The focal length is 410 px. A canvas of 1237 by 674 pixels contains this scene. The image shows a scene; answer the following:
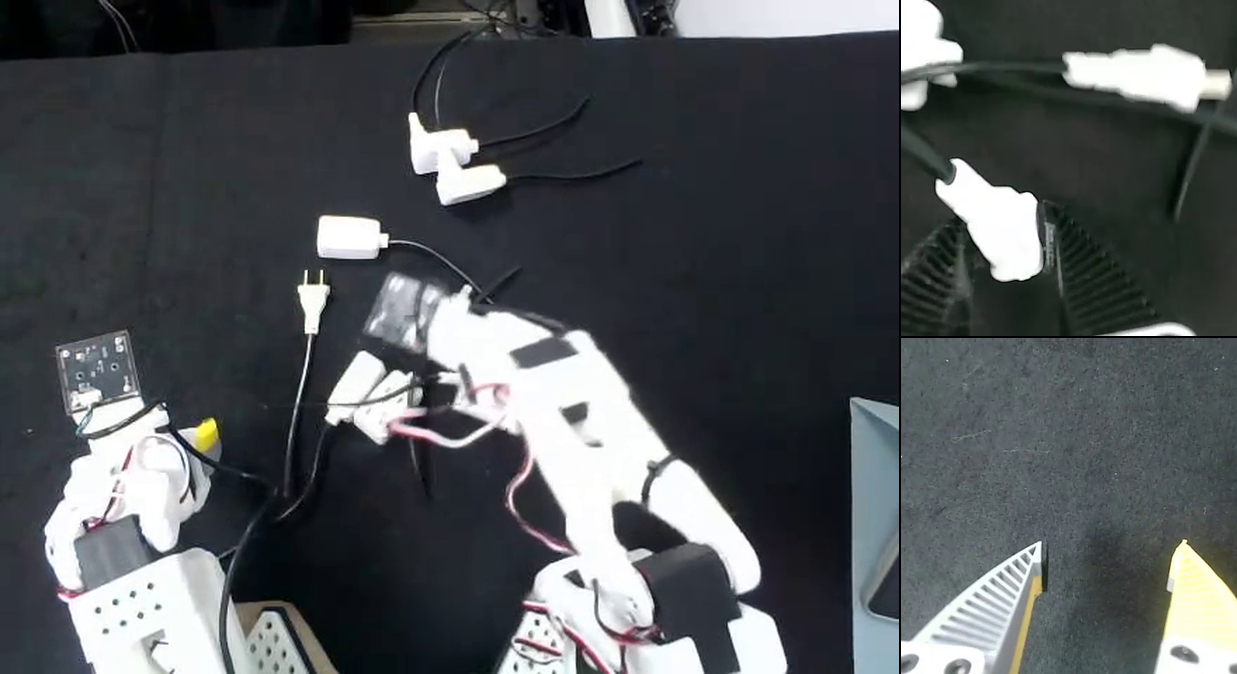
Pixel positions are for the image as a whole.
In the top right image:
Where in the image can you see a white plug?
[988, 208]

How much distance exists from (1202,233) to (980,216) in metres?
0.094

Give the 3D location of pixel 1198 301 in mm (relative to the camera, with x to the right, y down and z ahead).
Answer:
(52, 54, 172)

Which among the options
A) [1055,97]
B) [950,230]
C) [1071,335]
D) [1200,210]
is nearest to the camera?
[1071,335]

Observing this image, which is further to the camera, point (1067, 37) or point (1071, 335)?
point (1067, 37)

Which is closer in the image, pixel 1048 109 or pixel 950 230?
pixel 950 230

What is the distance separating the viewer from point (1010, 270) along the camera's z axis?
116mm

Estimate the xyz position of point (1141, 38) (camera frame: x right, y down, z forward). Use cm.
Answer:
(2.4, -4.3, 13.7)

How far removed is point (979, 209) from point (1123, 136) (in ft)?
0.195

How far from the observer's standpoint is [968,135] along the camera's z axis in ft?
0.417

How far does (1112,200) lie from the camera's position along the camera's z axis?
14.8 cm

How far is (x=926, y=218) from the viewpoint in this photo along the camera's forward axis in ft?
0.426

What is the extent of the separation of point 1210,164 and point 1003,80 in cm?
8.3

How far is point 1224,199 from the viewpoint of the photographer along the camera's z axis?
0.535ft

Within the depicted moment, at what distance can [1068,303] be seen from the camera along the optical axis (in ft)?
0.294

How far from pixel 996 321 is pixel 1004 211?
0.184 feet

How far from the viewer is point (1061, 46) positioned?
0.129 m

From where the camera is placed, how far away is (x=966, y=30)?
0.391ft
